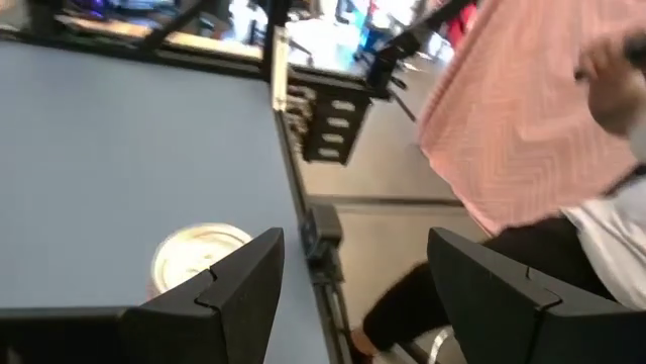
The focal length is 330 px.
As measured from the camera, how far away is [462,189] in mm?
2462

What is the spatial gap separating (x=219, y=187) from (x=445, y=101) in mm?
2626

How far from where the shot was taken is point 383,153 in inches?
107.29

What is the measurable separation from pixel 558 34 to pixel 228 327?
2281mm

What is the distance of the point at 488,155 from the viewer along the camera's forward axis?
224.8 centimetres

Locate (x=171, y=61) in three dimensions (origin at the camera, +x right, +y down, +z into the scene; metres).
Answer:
(-0.296, -0.239, 0.620)

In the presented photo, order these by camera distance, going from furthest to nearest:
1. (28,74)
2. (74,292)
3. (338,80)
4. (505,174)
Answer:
(505,174), (338,80), (28,74), (74,292)

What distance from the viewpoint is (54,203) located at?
329 millimetres

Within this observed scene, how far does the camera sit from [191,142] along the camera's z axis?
0.470 m

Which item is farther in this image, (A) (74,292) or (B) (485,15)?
(B) (485,15)

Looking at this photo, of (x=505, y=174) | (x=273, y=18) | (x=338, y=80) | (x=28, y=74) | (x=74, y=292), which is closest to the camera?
(x=74, y=292)

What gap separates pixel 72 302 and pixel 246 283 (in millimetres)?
282

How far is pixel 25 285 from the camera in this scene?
0.265m

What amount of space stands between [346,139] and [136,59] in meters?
0.487

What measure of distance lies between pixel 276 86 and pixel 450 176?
225.9 cm

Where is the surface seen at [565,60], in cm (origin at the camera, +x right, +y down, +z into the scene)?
(126.9, -66.5, 170.7)

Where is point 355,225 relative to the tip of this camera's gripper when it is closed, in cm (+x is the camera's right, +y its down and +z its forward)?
(16.8, 21.7, 183.1)

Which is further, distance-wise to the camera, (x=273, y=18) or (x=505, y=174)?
(x=505, y=174)

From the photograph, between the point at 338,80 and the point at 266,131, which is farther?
the point at 338,80

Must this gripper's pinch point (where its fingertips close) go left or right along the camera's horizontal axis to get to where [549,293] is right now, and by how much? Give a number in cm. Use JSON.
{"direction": "right", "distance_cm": 3.3}

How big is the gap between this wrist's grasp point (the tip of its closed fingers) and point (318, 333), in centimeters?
22.8

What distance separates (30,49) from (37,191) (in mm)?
363

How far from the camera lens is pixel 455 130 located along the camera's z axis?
2565 millimetres

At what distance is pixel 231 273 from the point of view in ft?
0.237

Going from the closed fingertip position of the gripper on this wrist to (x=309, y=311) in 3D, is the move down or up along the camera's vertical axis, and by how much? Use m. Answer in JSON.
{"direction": "down", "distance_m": 0.103}

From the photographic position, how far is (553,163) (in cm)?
180.5

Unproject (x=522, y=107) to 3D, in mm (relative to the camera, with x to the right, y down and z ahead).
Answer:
(1200, -478, 1977)
